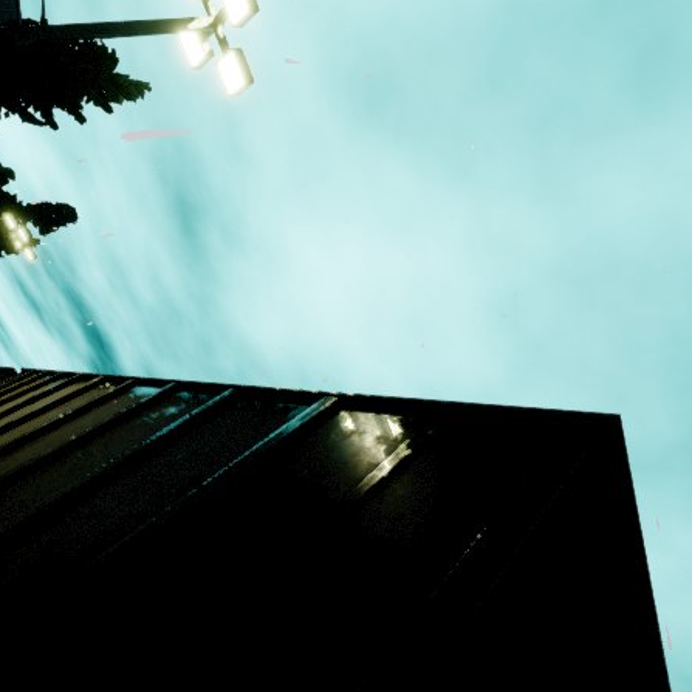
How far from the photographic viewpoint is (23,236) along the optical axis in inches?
1037

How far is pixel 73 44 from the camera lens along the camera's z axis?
20132mm

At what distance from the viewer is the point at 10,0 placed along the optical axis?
23643 millimetres

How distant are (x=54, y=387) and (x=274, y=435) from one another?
5.67 meters

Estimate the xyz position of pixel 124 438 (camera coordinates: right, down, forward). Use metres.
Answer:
(-1.72, 0.74, 3.85)

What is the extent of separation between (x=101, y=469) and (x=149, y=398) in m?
1.35

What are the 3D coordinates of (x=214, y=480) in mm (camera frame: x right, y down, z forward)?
(-650, 670, 2410)

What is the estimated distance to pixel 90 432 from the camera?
4.10 meters

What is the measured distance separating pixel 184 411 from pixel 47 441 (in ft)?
5.36

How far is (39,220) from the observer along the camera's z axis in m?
44.0

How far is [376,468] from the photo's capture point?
207cm

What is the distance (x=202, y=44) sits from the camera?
10.6 m

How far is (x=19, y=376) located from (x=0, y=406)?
240 centimetres

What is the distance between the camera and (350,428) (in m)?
2.61

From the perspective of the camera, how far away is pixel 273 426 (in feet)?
9.89

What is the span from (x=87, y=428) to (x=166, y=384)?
78 centimetres

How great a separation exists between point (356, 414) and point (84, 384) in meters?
4.86

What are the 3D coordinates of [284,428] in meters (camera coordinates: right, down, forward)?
(-0.35, 0.46, 2.72)
